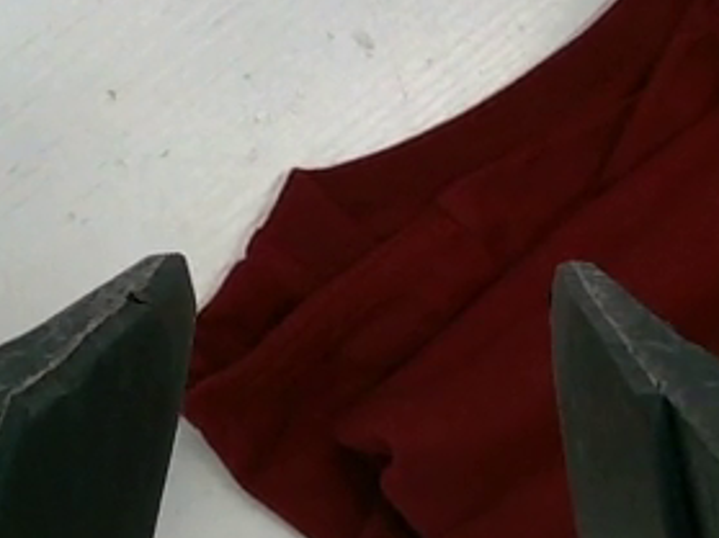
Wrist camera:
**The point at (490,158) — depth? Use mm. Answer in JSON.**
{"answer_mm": 267}

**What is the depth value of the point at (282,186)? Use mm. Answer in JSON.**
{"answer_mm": 270}

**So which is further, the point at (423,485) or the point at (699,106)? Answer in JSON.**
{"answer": "point at (699,106)"}

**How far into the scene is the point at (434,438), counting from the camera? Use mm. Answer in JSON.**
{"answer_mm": 239}

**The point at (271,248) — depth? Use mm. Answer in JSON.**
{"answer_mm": 260}

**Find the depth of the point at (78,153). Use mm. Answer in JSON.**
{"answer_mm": 268}

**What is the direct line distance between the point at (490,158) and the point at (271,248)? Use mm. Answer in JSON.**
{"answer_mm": 62}

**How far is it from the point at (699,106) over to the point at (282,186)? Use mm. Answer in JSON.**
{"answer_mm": 117}

